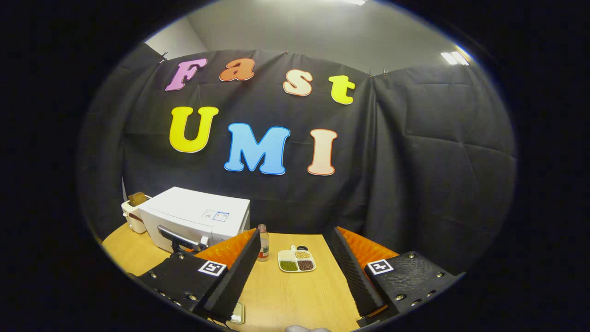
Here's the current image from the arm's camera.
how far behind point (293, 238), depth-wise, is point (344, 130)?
0.139 m

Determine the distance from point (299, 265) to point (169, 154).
0.975 m

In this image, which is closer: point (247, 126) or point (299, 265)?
point (299, 265)

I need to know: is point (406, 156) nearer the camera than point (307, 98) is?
yes

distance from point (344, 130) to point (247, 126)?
0.579 m

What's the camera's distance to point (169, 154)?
0.652 m

